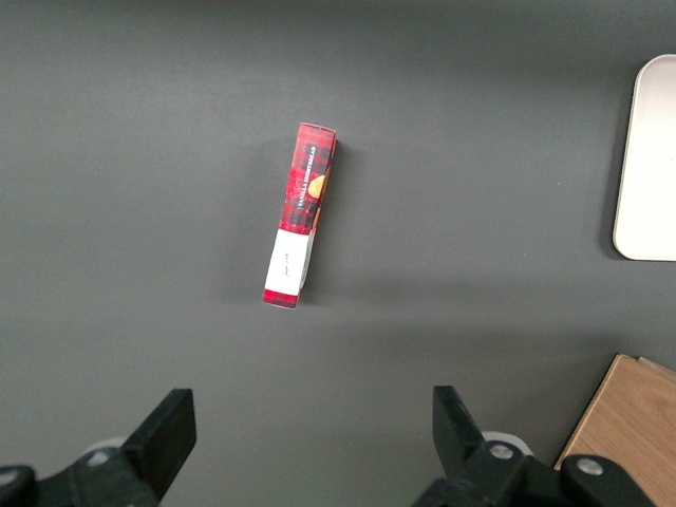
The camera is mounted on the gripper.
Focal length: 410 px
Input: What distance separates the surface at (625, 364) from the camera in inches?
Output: 21.9
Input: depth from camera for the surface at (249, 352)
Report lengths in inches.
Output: 22.7
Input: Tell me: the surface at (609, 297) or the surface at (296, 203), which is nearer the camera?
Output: surface at (296, 203)
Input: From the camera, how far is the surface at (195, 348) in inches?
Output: 22.6
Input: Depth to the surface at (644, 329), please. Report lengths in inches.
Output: 22.9
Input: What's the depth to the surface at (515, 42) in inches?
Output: 20.0
